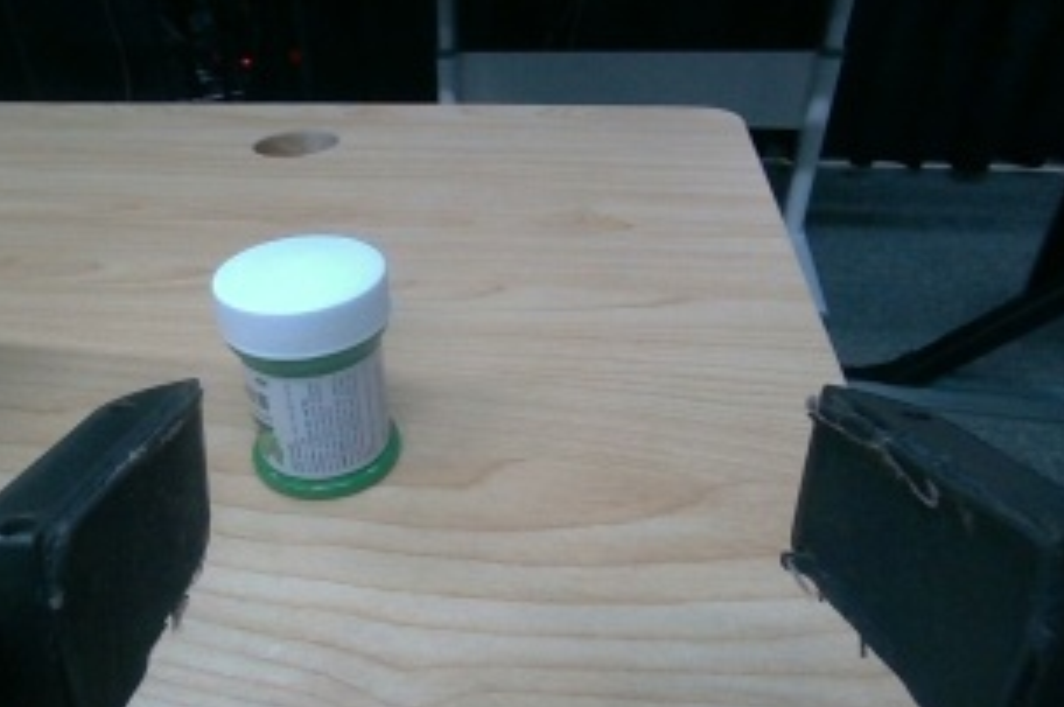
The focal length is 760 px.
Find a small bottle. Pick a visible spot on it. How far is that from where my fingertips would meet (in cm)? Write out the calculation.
Where the fingertips would meet: pixel (485, 450), depth ~ 11.2 cm
Small bottle: pixel (299, 292), depth ~ 16.6 cm
Ahead = object depth - fingertip depth = 16.6 - 11.2 = 5.4 cm
Right of the fingertips ~ -3.6 cm
Down from the fingertips ~ -3.0 cm
Total distance = sqrt(ahead**2 + right**2 + down**2) = sqrt(5.4**2 + (-3.6)**2 + (-3.0)**2) = 7.1 cm
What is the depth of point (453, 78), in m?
1.471
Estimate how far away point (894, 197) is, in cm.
195.6
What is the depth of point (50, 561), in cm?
6.3
